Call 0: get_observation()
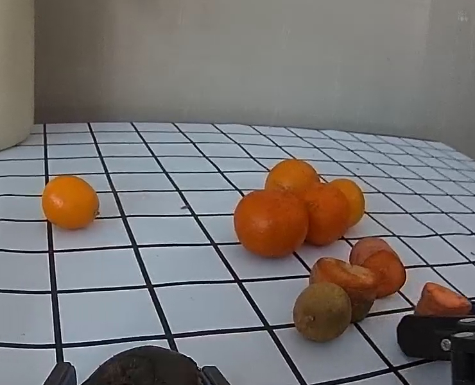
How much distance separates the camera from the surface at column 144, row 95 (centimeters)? 55 cm.
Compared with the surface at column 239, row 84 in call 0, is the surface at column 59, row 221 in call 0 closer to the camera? Yep.
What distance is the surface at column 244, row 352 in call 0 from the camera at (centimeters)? 20 cm.
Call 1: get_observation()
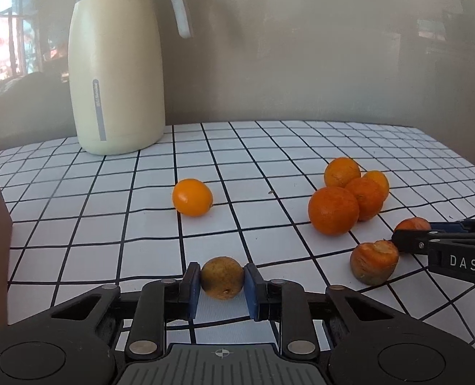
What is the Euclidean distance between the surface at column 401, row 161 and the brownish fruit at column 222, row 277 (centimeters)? 37 cm.
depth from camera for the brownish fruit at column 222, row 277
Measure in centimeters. 13 cm.
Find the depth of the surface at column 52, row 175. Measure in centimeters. 28 cm.
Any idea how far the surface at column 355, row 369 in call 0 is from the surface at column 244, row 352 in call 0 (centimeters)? 5 cm.
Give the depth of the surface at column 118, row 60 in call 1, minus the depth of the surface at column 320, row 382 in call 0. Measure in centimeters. 8 cm.
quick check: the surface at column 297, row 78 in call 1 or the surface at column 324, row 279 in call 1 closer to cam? The surface at column 324, row 279 in call 1.
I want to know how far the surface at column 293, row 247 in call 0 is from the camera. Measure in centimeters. 27 cm.
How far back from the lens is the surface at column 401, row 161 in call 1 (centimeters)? 37 cm.
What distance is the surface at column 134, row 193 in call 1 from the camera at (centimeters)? 26 cm.
